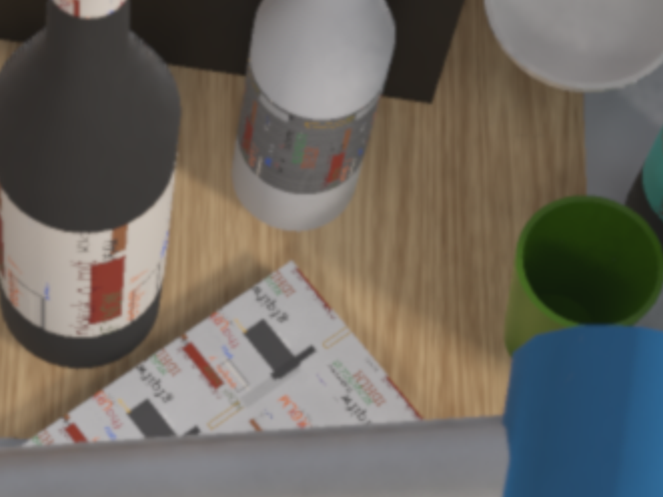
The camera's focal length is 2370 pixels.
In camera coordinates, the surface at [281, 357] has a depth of 42.5 inches.
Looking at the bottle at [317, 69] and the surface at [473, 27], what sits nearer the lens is the bottle at [317, 69].
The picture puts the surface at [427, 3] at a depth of 42.4 inches.
